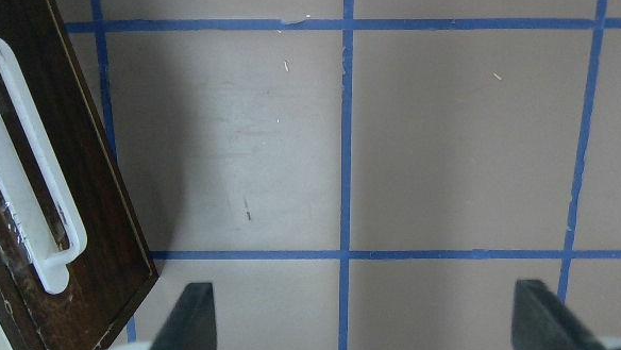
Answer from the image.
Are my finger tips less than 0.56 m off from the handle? yes
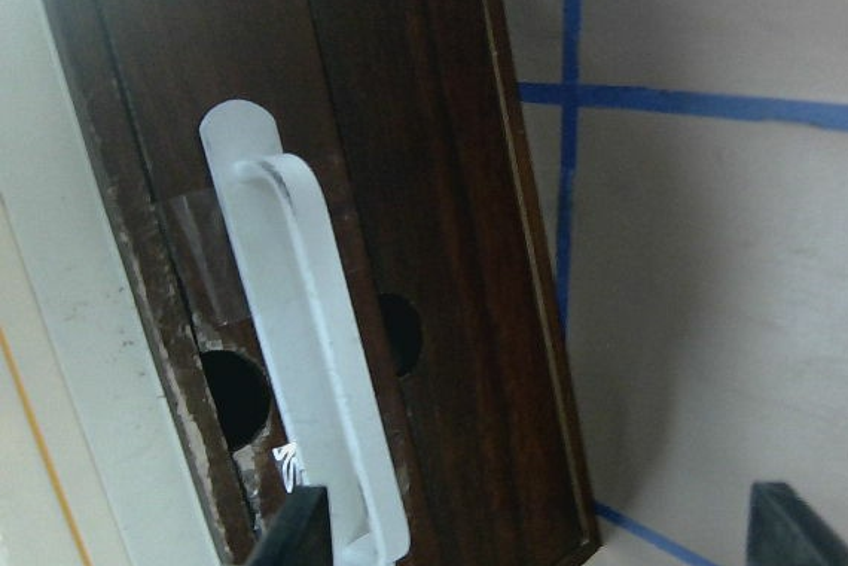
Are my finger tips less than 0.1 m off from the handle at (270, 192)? no
